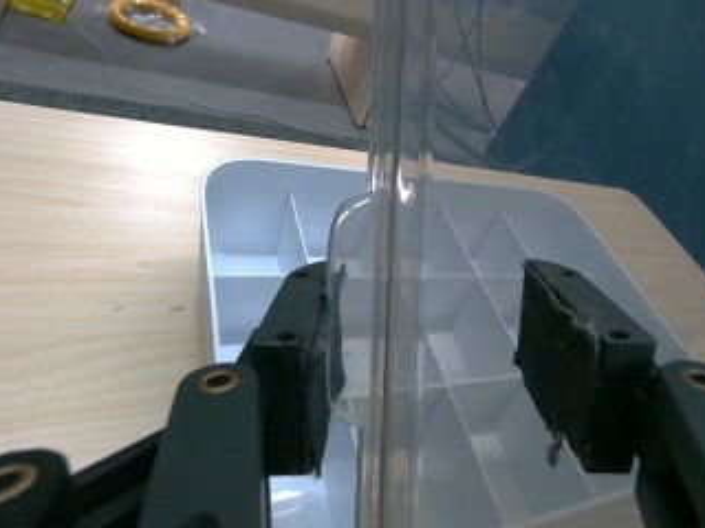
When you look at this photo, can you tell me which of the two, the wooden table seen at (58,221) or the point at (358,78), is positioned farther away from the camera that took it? the point at (358,78)
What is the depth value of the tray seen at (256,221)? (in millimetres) 340mm
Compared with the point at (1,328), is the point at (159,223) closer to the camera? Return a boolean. false
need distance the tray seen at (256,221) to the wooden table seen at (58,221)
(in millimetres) 129mm
